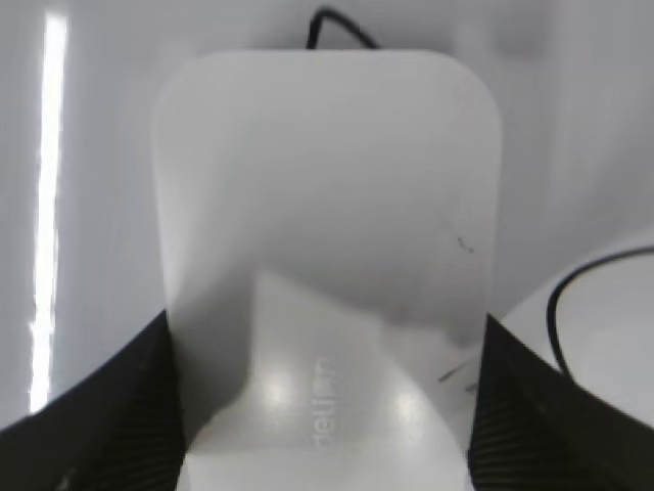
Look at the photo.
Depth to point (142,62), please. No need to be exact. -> 13 cm
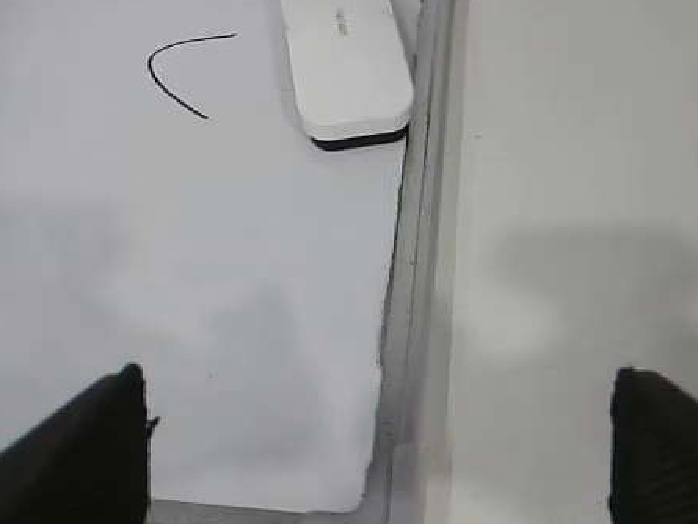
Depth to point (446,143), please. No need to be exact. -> 44 cm
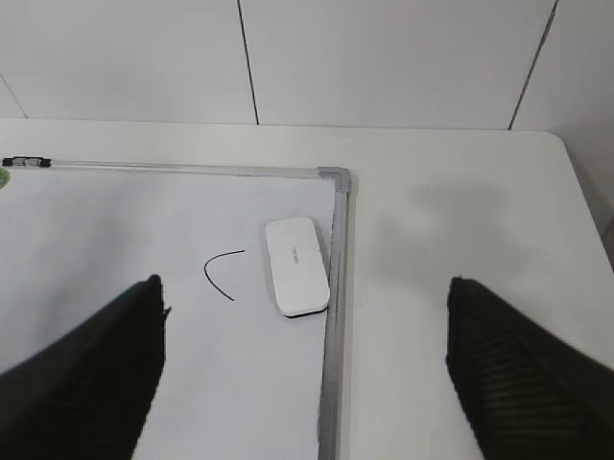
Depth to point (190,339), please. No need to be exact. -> 54 cm
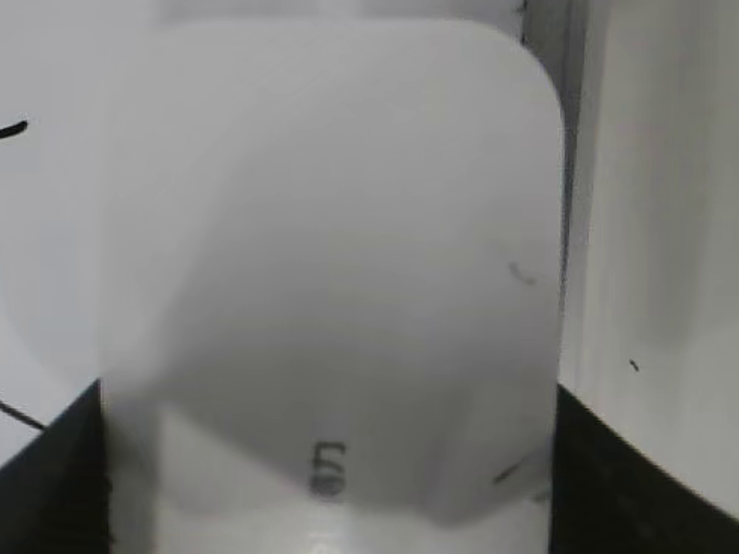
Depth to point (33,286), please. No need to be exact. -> 19 cm
